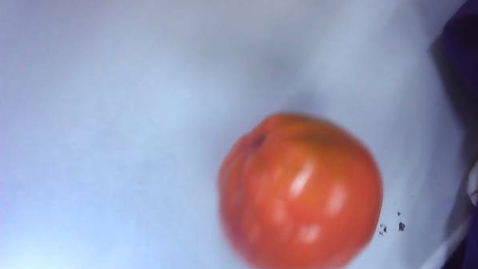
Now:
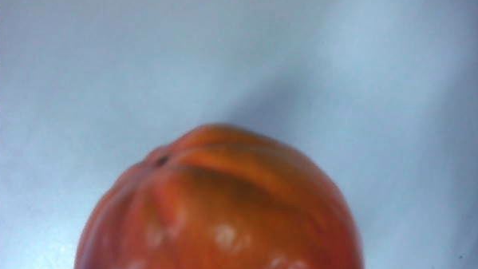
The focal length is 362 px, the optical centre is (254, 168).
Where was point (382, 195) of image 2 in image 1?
hidden
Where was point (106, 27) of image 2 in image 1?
[176, 42]
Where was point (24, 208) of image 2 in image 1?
[114, 166]
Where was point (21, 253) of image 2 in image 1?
[110, 199]
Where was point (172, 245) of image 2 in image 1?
[255, 157]
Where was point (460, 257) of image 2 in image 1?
[412, 196]
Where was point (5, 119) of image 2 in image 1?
[102, 103]
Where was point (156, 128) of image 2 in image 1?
[209, 110]
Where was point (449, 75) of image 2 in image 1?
[400, 77]
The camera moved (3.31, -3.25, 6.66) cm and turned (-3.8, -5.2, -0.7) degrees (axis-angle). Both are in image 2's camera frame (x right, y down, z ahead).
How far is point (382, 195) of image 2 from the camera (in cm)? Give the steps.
Same point in image 1: hidden, so can't triangulate
Estimated depth ≈ 14.9 cm
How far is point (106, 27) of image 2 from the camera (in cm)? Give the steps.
Same point in image 1: (176, 42)
Lens distortion: small
Corrected for the turn = (176, 42) rotated by (3.8, 5.2, 0.7) degrees = (210, 16)
Parallax in x = 210 - 106 = 104 px
Pixels from centre = 210 - 254 = -44 px
Depth = (focal length · move right - pixels from centre · move ahead) / parallax = (362 · 3.31 - (-44) · 6.66) / 104 = (1198.22 - (-293.04)) / 104 = 1491.26 / 104 = 14.3 cm
